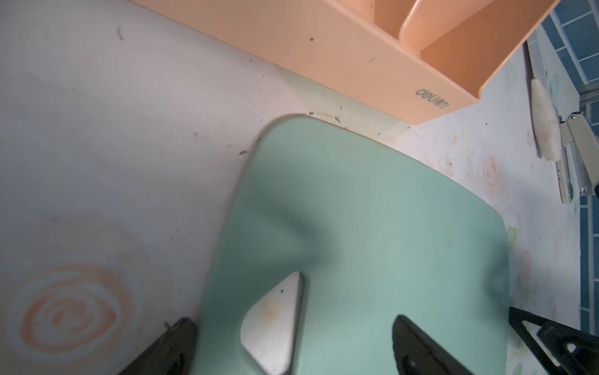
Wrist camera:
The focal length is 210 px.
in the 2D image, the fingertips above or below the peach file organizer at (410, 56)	Below
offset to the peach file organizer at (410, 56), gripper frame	Right: 55 millimeters, up: 98 millimeters and forward: 55 millimeters
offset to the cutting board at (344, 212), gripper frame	Right: 32 millimeters, up: 16 millimeters and forward: 55 millimeters
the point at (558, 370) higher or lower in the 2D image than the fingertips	Lower
